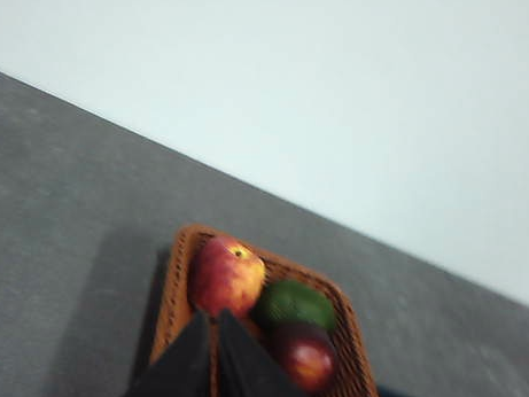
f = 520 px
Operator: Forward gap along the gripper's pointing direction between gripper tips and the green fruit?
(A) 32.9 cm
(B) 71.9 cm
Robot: A
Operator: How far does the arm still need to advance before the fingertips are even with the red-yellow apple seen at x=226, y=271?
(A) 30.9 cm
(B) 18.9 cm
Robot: A
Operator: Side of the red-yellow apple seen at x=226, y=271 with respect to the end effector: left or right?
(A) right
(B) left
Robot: A
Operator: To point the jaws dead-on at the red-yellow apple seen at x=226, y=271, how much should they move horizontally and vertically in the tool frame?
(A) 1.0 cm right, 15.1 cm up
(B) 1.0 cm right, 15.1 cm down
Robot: B
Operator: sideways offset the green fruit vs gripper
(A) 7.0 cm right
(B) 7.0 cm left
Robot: A
